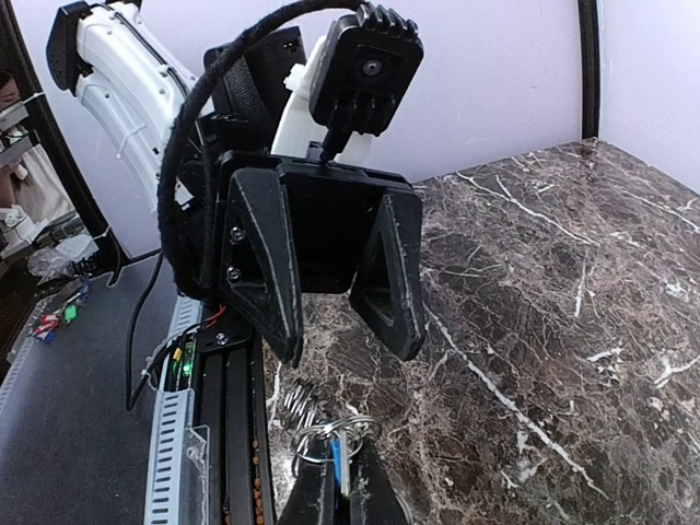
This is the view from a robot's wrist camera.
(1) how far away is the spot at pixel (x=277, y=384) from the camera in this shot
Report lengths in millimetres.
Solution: The spot at pixel (x=277, y=384) sits about 354 mm away.
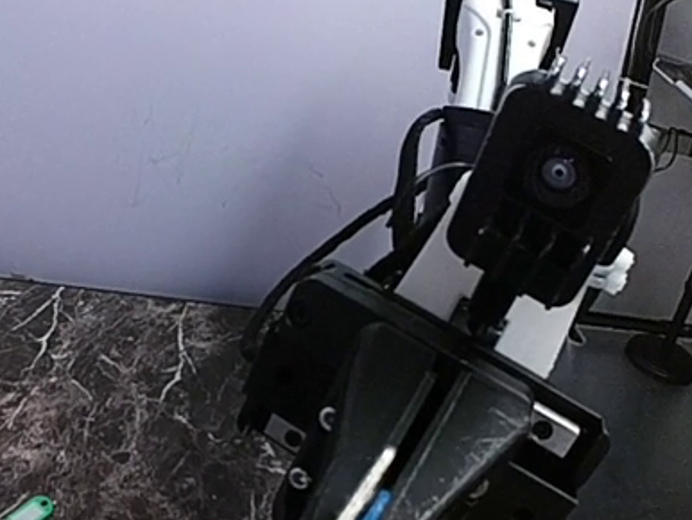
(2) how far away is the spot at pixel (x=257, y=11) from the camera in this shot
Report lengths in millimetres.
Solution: The spot at pixel (x=257, y=11) sits about 692 mm away.
